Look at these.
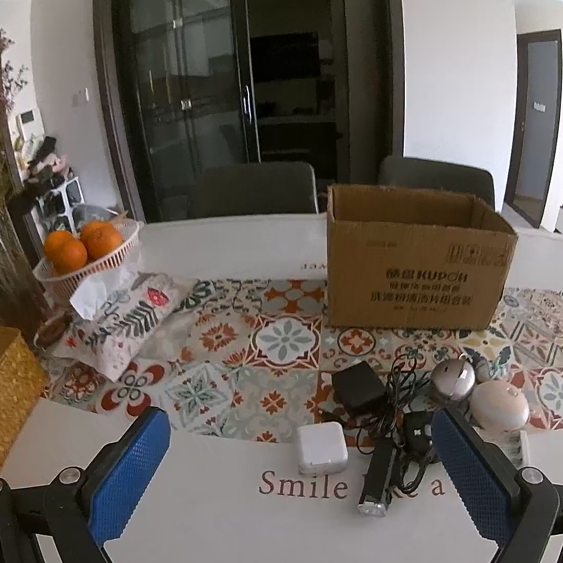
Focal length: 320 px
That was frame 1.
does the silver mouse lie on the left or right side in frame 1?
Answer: right
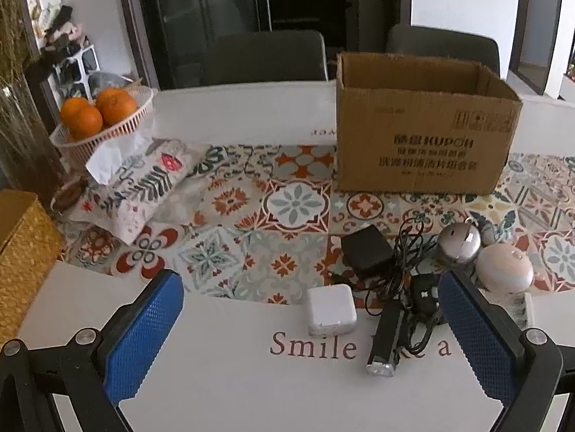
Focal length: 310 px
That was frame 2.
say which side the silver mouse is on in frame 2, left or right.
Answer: right
